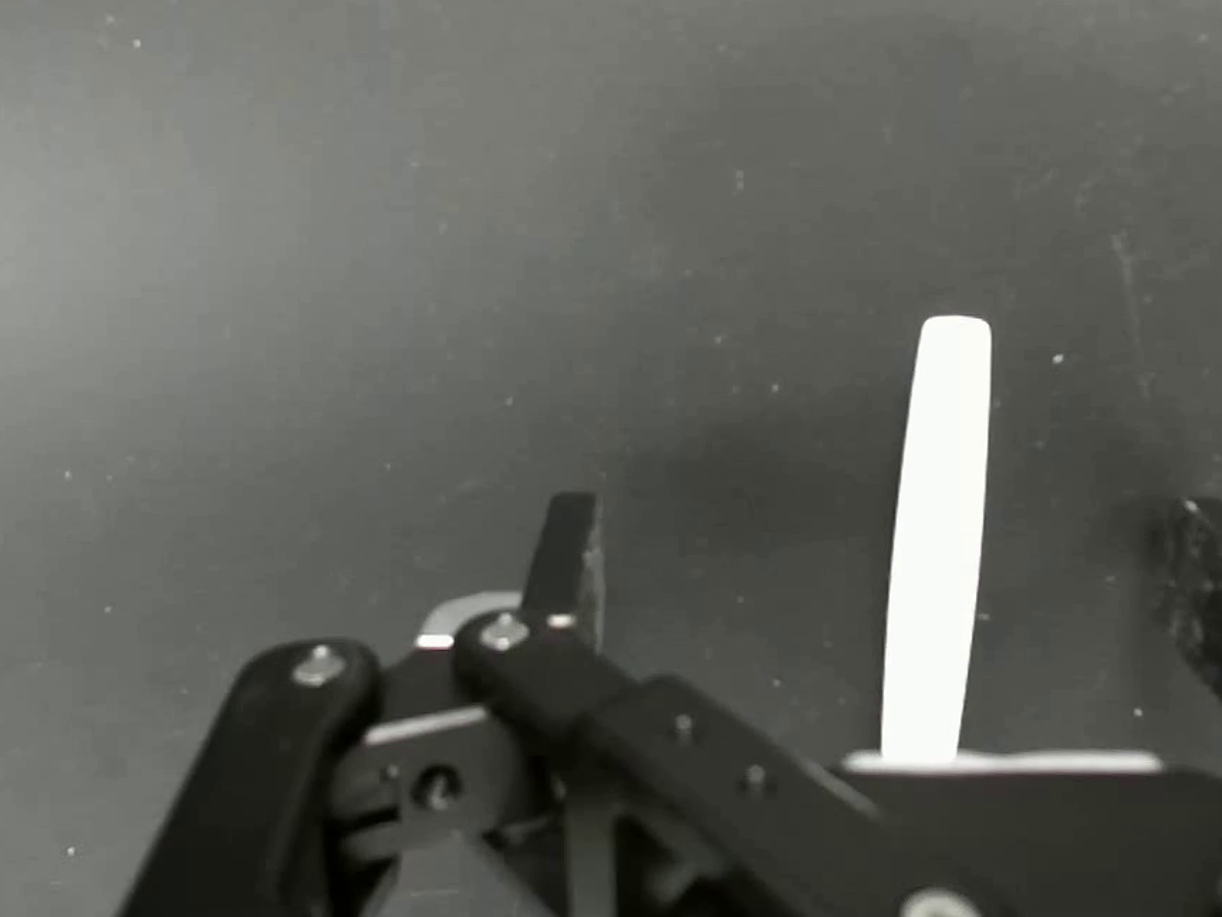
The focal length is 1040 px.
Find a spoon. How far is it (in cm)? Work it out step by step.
Location: (941, 540)
Edges: (893, 535), (982, 542)
Size in pixels = sqrt((982 - 893)**2 + (542 - 535)**2) = 89 px
Actual size ~ 1.4 cm
Depth = focal length * actual size / size in pixels = 1040 * 1.4 / 89 = 16.4 cm
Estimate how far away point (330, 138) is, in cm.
16.1
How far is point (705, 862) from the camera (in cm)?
8.1
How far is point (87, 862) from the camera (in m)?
0.222
